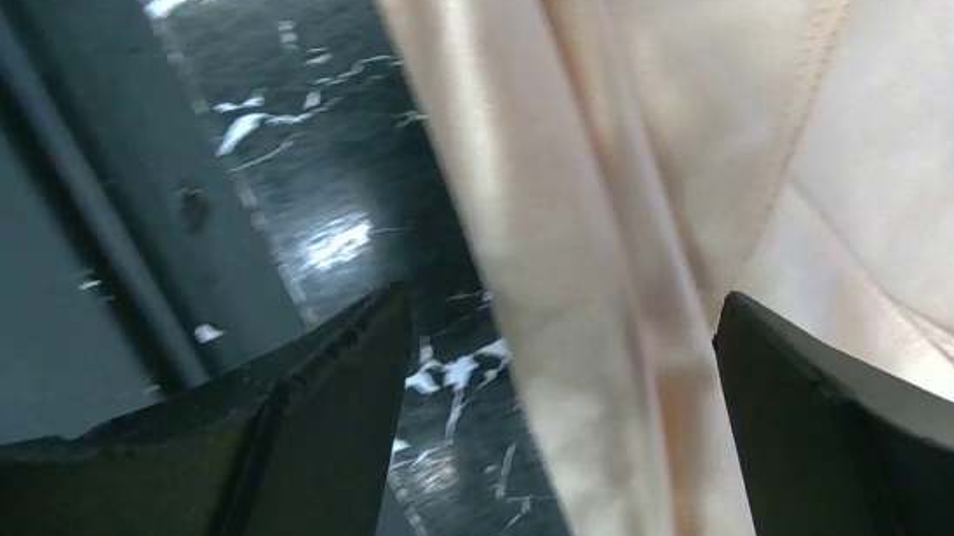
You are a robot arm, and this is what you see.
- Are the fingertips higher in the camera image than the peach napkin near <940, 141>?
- No.
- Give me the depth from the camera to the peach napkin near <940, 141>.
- 184 millimeters.
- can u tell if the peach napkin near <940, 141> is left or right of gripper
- Right.
